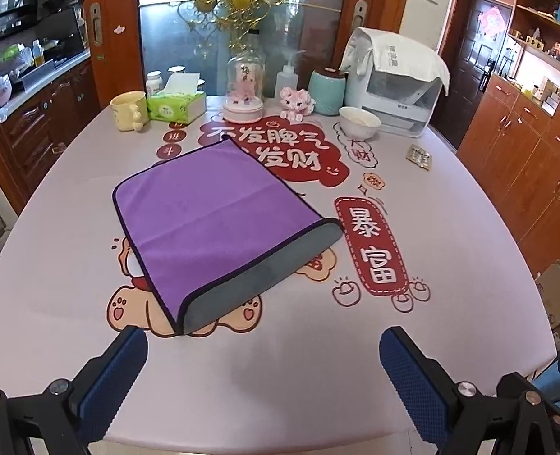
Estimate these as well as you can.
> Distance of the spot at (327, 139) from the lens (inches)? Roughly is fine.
Close to 26 inches.
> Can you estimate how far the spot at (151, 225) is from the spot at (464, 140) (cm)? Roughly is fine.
Somewhere around 255 centimeters.
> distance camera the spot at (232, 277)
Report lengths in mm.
It's 348 millimeters away.
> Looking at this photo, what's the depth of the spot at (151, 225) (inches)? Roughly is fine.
About 16 inches.
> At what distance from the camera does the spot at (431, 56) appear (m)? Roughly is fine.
That's 0.59 meters.
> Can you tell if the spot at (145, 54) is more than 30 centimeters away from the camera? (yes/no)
Yes.
